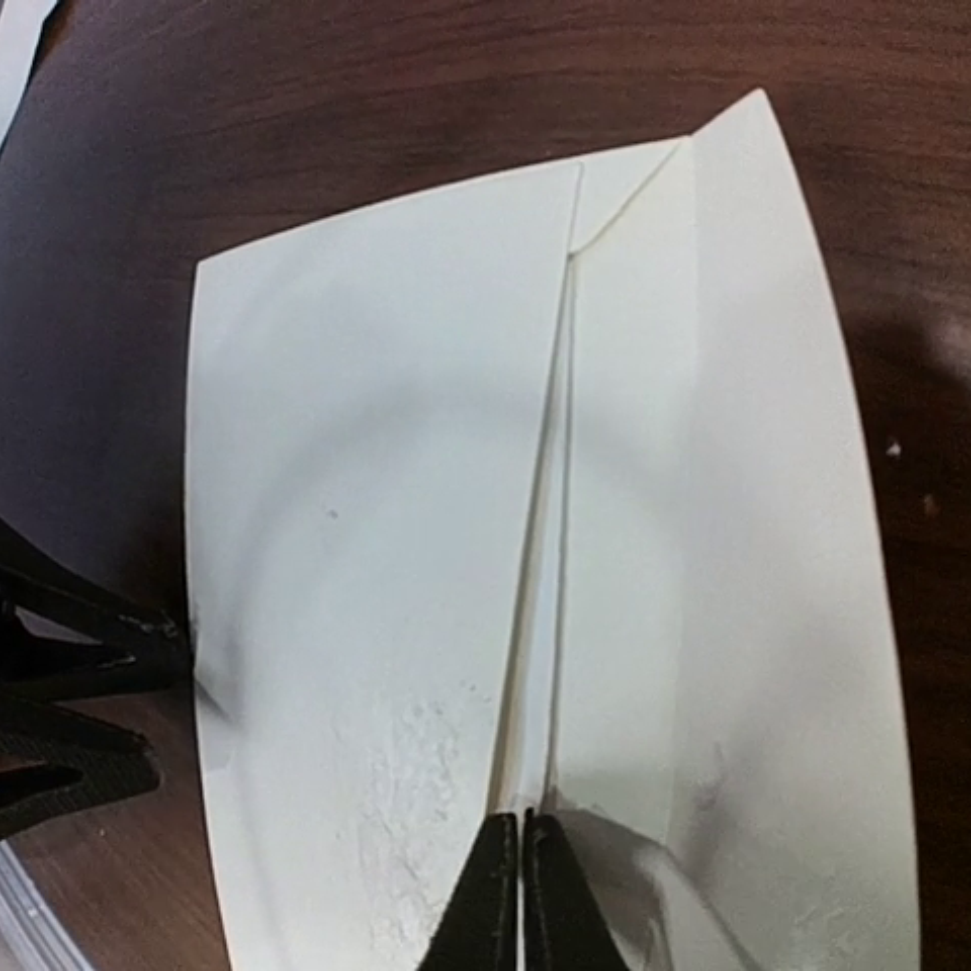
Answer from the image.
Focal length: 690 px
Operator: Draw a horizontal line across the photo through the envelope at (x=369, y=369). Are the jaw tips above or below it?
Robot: below
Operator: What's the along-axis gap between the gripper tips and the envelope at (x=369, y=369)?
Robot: 4.5 cm
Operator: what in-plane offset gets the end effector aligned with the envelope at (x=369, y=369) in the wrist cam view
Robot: left: 2.4 cm; up: 6.0 cm
